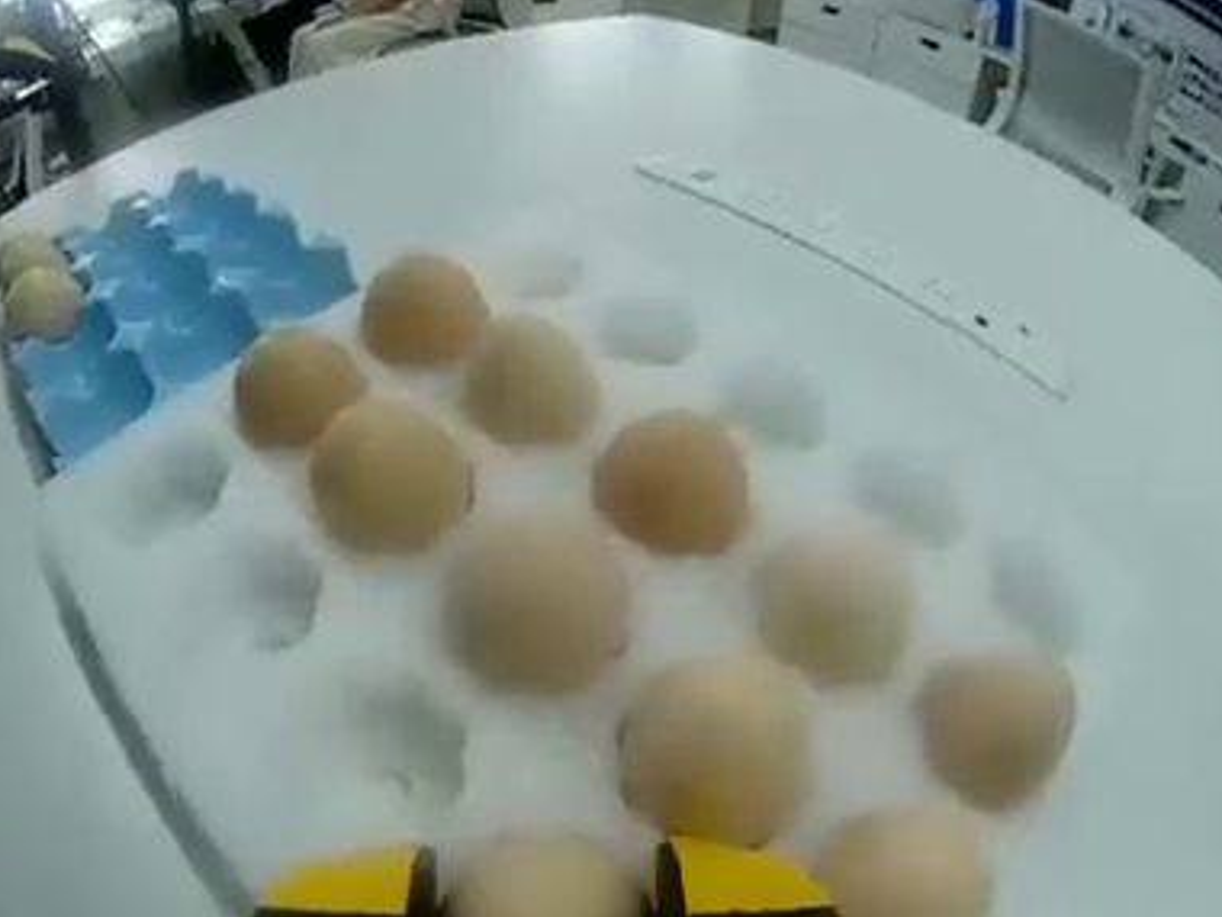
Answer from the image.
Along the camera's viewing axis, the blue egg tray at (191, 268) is 10.1 inches out.
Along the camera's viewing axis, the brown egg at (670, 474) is 6.6 inches out.
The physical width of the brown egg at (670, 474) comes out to 1.6 inches.
